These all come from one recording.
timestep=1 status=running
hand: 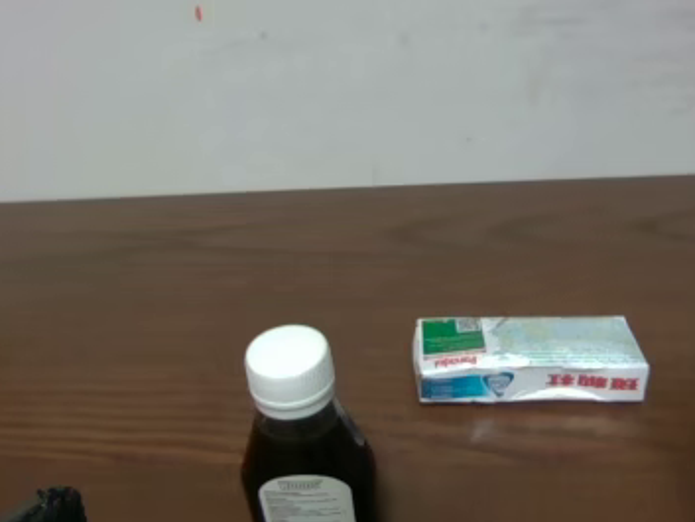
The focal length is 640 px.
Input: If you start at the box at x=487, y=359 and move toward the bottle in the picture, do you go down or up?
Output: down
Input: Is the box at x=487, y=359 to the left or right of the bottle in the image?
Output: right
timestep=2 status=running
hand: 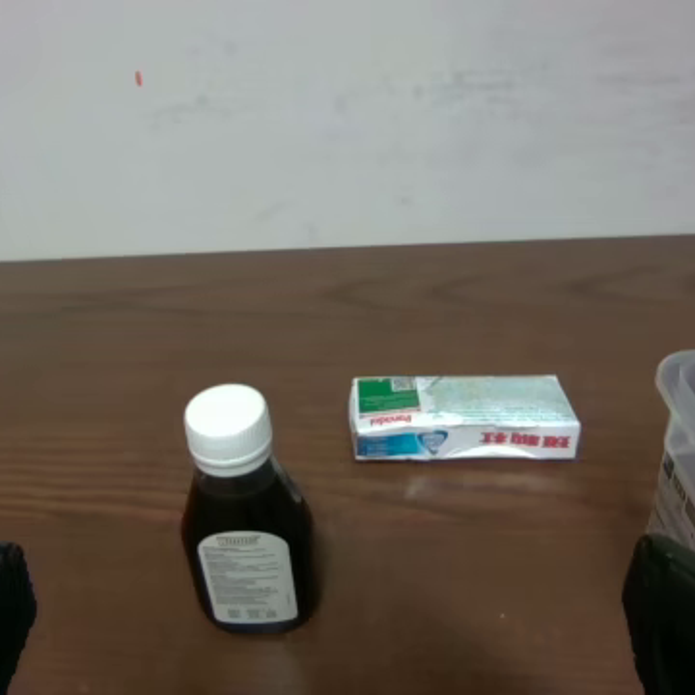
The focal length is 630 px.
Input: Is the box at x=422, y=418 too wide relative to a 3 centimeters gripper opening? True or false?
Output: true
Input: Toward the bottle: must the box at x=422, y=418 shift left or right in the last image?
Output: left
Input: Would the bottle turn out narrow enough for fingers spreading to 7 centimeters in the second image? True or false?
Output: true
